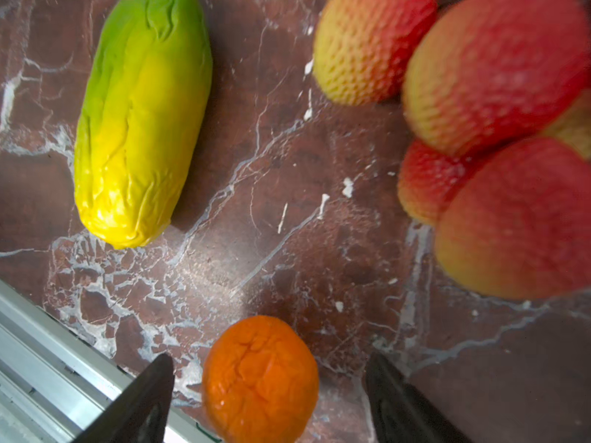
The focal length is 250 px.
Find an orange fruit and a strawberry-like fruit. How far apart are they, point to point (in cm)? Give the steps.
Orange fruit: pixel (260, 371), depth ≈ 9.7 cm
Strawberry-like fruit: pixel (368, 33), depth ≈ 7.0 cm
Offset across the image ≈ 10.9 cm
Depth offset = 9.7 − 7.0 = 2.7 cm
Straight-line distance = √(offset across the image² + depth offset²) = √(10.9² + 2.7²) = 11.2 cm
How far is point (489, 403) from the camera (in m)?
0.111
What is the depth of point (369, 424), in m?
0.123
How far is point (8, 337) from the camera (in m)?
0.181
